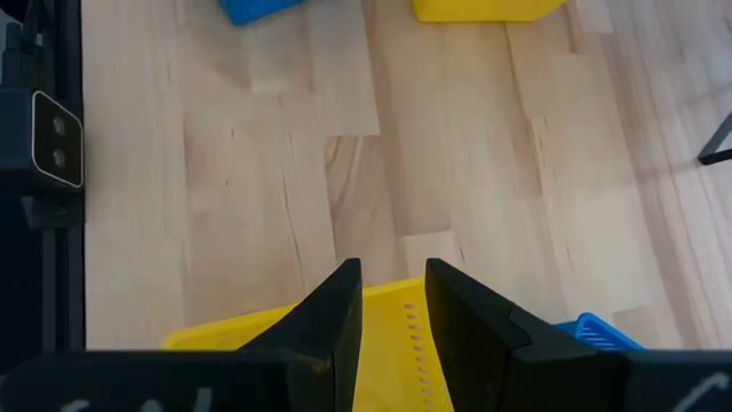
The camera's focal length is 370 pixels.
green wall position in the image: Not in view
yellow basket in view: Yes
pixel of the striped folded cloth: Not in the image
